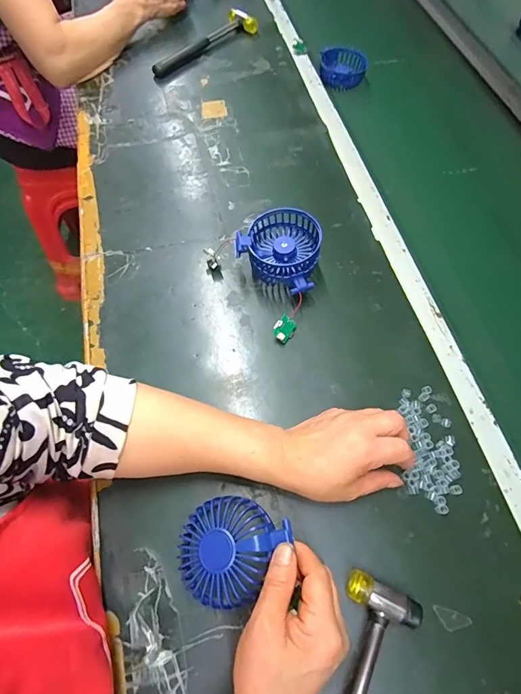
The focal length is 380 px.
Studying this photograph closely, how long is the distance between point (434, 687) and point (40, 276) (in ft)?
4.84

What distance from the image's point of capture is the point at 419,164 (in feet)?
2.40

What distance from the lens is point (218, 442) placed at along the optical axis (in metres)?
0.34

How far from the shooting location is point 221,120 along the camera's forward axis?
629 mm

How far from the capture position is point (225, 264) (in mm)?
505

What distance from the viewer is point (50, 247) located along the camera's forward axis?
1094mm

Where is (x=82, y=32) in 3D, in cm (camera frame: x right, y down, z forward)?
(-29.0, -51.3, 61.7)

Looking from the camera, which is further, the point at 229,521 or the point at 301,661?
the point at 229,521

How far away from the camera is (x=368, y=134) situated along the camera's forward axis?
2.441ft

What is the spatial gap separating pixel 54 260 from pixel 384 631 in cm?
118.4

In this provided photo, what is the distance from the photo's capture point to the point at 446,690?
0.32m

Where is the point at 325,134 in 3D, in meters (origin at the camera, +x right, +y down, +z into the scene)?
(0.105, -0.346, 0.617)

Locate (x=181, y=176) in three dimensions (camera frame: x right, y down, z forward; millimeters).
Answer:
(-119, -258, 572)

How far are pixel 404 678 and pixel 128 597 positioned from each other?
0.24 m

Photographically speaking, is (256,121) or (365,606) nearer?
(365,606)

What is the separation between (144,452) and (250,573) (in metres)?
0.13

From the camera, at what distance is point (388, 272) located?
50.0 centimetres

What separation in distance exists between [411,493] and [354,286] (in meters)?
0.26

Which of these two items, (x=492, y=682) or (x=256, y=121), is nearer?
(x=492, y=682)

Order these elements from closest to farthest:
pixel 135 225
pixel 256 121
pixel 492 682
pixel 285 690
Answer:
pixel 285 690
pixel 492 682
pixel 135 225
pixel 256 121

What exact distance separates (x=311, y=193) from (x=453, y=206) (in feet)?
1.16

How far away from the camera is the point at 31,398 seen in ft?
0.91

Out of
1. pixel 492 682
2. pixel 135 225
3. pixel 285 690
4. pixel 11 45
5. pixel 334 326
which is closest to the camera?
pixel 285 690
